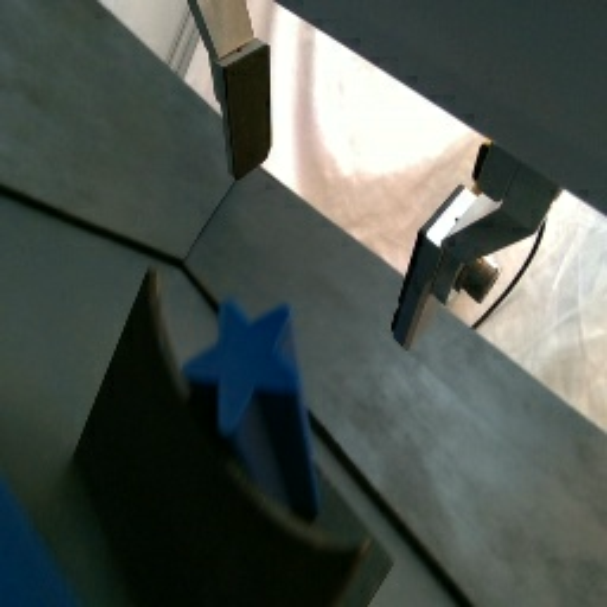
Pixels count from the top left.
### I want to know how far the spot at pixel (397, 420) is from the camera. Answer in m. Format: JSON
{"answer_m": 0.355}

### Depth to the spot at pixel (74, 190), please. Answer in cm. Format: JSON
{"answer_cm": 37.3}

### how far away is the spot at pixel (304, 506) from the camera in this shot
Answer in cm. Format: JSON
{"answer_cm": 19.1}

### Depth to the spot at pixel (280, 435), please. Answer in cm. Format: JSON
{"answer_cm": 14.4}

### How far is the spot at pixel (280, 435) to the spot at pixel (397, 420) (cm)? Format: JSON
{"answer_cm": 23.9}

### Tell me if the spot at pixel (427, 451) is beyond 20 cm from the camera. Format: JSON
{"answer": true}

